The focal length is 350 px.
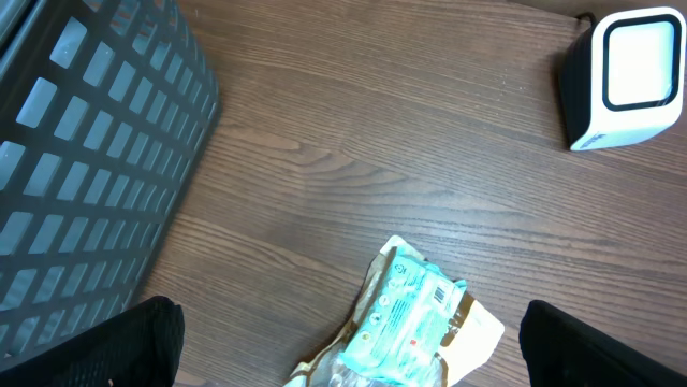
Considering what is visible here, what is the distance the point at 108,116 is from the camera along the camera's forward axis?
23.4 centimetres

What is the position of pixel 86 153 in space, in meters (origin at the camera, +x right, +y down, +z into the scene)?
(-0.169, -0.027, 0.225)

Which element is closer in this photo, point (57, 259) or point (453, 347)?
point (57, 259)

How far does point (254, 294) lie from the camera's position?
39.4 cm

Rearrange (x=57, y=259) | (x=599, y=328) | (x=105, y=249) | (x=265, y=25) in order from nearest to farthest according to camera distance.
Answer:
(x=57, y=259)
(x=105, y=249)
(x=599, y=328)
(x=265, y=25)

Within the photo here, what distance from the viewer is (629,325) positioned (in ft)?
1.218

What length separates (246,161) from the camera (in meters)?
0.418

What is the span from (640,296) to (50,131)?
1.768ft

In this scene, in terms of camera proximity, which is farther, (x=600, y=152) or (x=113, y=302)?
(x=600, y=152)

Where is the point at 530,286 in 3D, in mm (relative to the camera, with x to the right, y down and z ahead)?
(204, 101, 382)

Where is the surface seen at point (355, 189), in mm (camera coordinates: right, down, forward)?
(12, -6, 407)

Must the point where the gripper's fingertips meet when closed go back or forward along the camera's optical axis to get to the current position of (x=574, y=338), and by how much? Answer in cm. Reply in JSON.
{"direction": "back", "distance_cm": 2.2}

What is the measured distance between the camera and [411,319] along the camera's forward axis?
13.28 inches

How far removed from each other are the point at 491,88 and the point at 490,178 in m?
0.111

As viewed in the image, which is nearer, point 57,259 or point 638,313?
point 57,259

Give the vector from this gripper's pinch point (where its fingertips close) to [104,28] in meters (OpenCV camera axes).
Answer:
(-0.143, -0.133, 0.111)

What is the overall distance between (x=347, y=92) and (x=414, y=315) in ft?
0.871

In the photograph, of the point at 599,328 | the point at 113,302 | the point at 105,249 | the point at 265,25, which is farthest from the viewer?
the point at 265,25

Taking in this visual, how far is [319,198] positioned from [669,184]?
1.310ft

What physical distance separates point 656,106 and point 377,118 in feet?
0.920

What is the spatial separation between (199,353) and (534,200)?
415mm

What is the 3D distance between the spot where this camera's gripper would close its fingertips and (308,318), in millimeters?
312

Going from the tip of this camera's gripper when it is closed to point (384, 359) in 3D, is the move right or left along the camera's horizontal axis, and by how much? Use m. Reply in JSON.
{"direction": "right", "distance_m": 0.039}

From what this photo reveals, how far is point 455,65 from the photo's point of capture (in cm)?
42.6

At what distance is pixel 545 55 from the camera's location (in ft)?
1.387

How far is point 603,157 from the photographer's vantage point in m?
0.400

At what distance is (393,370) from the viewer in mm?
326
